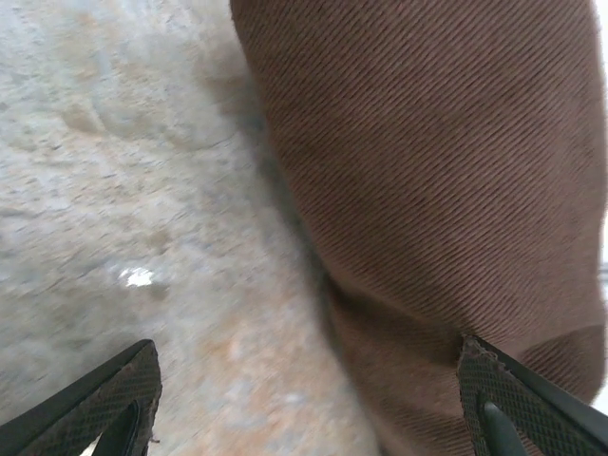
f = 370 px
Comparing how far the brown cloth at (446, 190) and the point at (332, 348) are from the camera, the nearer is the brown cloth at (446, 190).
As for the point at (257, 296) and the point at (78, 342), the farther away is the point at (257, 296).
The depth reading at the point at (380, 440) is 7.0 inches.
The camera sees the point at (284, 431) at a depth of 5.4 inches.
